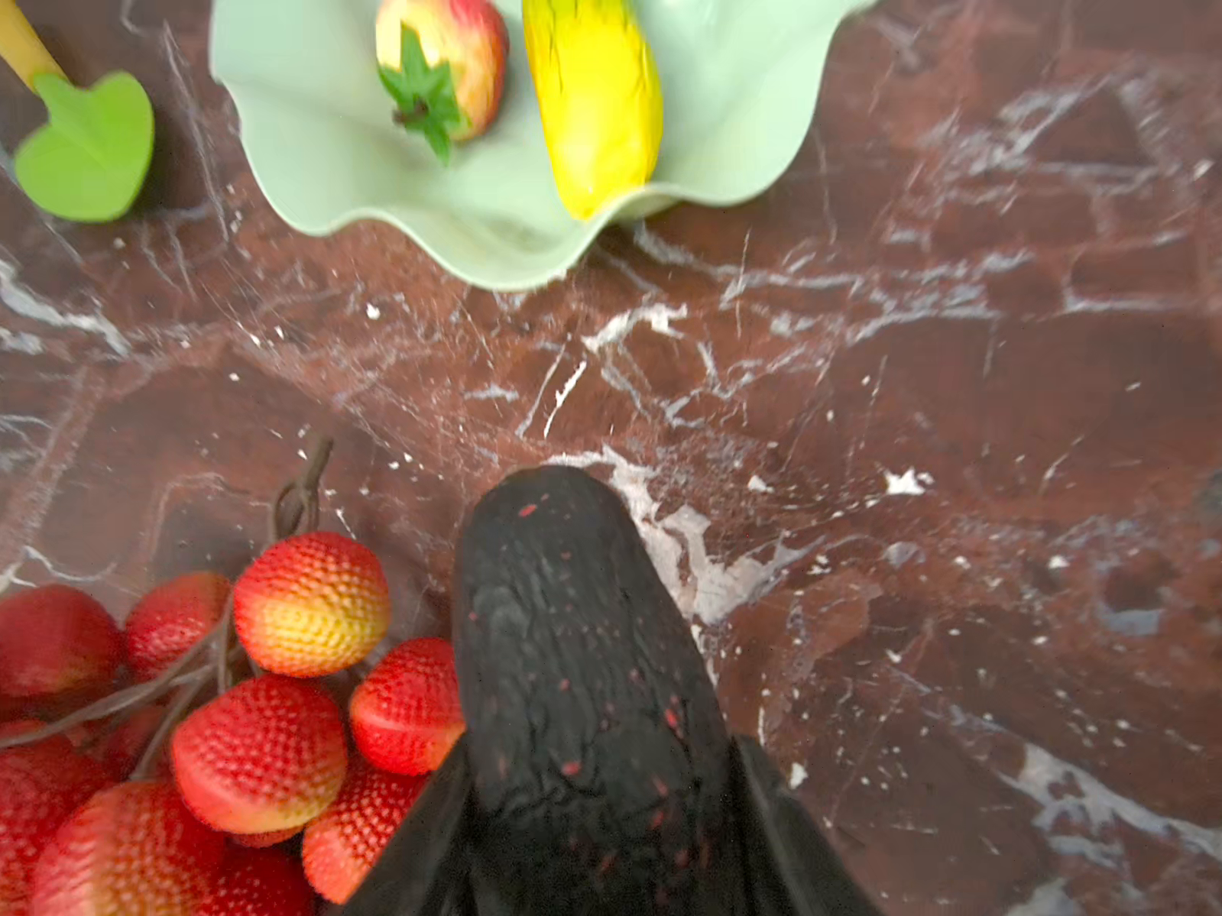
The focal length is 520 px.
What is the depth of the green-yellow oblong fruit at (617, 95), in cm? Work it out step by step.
Real span ≈ 4.3 cm
Opposite edges: (540, 112), (660, 86)
Span in the image = √((660 − 540)² + (112 − 86)²) = 123 px
Distance from the camera = focal length × real span ÷ span in the image = 520 × 4.3 ÷ 123 = 18.2 cm
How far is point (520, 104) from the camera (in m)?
0.230
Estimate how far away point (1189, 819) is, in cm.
15.3
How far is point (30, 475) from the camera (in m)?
0.222
